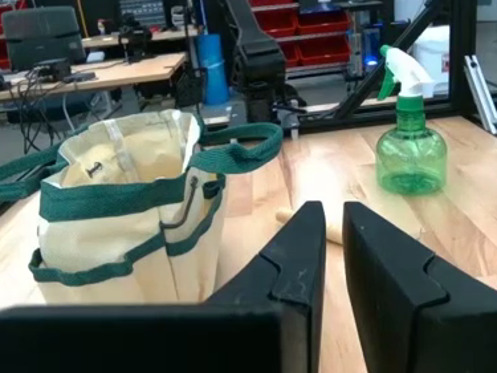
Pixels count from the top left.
Measuring x from the photo's centre, increasing to the right, is the bottle near [412, 145]'s horizontal error negative or positive? positive
Measuring sideways from the bottle near [412, 145], which edge of the frame, left or right, could a ruler reach in the shortest distance? right
